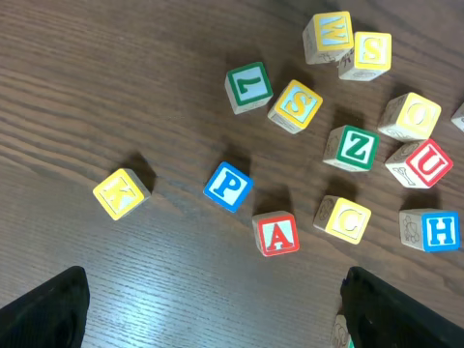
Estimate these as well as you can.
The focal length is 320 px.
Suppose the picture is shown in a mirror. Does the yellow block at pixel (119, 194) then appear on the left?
no
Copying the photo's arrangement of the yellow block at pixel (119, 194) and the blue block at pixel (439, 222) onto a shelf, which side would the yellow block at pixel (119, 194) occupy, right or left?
left
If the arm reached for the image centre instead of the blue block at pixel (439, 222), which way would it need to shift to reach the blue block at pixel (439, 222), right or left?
right
